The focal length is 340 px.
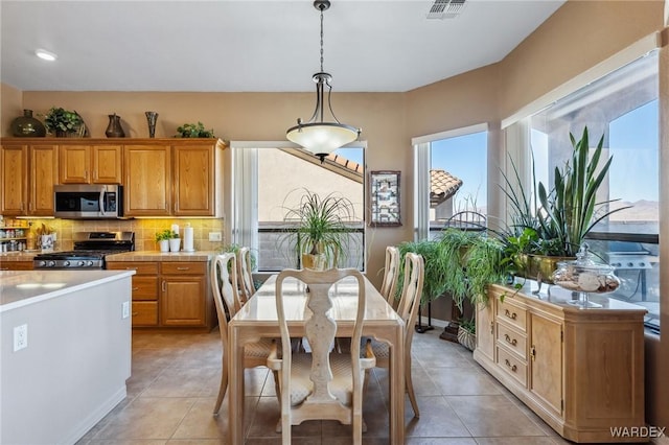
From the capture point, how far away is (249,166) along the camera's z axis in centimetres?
445

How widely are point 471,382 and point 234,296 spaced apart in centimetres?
195

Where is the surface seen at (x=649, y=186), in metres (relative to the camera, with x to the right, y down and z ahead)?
(1.97, -0.23, 2.13)

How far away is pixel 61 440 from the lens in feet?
6.03

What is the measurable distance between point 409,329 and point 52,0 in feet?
11.8

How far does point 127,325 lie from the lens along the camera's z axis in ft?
8.14

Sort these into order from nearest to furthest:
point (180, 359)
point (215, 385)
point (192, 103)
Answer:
point (215, 385), point (180, 359), point (192, 103)

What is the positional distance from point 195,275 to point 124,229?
138 cm

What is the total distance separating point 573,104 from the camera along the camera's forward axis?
2.78 m

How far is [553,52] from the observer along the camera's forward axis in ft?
9.28

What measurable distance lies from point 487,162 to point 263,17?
2.66 m

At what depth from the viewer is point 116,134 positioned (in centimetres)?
417

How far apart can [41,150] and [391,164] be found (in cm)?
423

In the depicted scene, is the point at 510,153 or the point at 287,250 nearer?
the point at 510,153

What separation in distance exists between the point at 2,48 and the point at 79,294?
3051mm

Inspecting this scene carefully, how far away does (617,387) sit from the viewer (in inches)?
76.3

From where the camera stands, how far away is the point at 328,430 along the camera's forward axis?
2066 mm

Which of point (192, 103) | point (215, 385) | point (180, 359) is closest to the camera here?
point (215, 385)

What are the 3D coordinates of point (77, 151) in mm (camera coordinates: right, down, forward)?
(-3060, -841, 4062)

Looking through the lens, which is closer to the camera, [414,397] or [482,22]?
[414,397]

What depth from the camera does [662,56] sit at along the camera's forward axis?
1.92 metres

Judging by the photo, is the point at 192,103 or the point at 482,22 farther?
the point at 192,103

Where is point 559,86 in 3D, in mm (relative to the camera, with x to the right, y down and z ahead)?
(1801, -1091, 2725)
